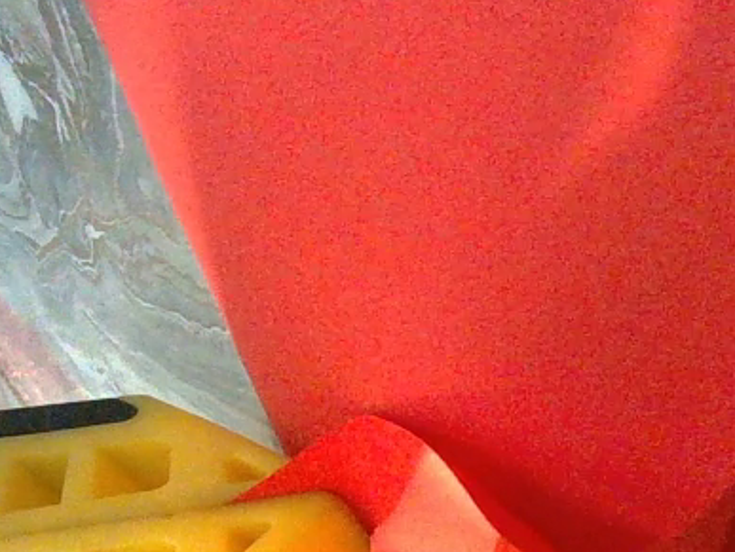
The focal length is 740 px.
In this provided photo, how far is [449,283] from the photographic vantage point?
77 millimetres

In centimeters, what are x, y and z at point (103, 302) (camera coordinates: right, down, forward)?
(-6.0, 0.7, 17.9)

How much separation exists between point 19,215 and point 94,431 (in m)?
0.118

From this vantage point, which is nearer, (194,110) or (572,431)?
(572,431)

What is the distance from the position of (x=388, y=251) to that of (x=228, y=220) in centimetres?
3.6

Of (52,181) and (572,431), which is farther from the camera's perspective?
(52,181)

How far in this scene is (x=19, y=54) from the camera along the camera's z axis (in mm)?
161

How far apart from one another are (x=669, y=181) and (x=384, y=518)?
0.211ft

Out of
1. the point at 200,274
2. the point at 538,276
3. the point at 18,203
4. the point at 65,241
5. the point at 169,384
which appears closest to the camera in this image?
the point at 538,276

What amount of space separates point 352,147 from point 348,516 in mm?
50

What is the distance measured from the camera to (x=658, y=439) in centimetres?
6.0

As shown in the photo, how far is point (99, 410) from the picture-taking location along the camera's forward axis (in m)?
0.118

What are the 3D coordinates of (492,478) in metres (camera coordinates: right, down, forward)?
(0.014, 0.023, 0.082)

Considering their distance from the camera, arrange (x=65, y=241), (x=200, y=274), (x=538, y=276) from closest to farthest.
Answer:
(x=538, y=276) → (x=200, y=274) → (x=65, y=241)

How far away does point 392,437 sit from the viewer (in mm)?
92

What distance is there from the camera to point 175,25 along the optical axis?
10.4 cm

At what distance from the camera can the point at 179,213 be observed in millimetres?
123

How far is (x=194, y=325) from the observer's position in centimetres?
13.8

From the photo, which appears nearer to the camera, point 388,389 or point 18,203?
point 388,389

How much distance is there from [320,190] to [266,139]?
0.011 meters

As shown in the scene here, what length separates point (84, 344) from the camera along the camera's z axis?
0.686 feet

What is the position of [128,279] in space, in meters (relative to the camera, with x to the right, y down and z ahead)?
(-0.048, 0.001, 0.159)
